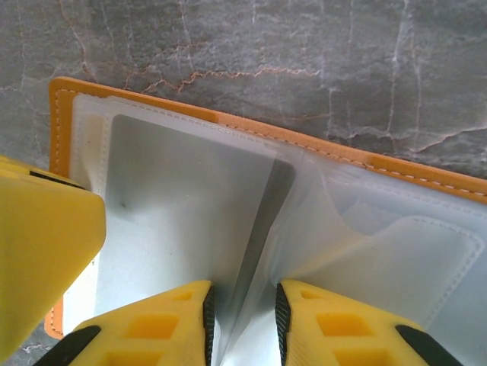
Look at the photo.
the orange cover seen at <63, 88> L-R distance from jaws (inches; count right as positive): -2.3
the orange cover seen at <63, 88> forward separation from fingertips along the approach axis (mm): 29
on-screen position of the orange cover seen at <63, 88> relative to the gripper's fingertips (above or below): above
